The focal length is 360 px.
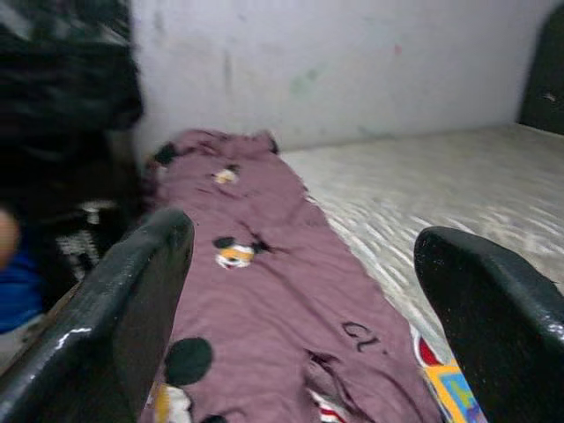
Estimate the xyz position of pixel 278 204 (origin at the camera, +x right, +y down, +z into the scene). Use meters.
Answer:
(-0.014, -0.016, 0.965)

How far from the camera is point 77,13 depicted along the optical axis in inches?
41.35

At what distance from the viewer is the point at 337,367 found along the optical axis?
44.5cm

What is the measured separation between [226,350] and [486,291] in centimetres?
54.8

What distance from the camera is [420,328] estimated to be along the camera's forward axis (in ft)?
1.968

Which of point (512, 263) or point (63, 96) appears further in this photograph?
point (63, 96)

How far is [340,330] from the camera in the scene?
0.573m

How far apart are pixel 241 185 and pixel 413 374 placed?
729 millimetres

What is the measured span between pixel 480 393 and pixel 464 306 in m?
0.018

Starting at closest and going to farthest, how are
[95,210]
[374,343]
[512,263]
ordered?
[512,263]
[374,343]
[95,210]

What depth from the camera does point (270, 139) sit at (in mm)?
1343

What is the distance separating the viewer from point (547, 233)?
0.850 metres

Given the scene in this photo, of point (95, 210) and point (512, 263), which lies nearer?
point (512, 263)

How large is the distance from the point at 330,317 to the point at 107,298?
0.575m

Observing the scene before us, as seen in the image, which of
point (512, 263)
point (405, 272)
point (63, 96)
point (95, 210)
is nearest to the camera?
point (512, 263)

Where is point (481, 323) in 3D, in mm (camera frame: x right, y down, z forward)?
(41, 23, 73)

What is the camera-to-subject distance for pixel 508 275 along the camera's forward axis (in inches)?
2.62

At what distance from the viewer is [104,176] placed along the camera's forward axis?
0.999 meters

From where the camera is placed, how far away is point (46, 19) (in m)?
1.015

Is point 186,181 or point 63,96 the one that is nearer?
point 63,96

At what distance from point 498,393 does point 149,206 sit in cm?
127.9

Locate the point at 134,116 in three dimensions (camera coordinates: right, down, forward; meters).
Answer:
(-0.413, -0.259, 0.987)

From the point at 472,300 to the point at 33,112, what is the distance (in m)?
1.048
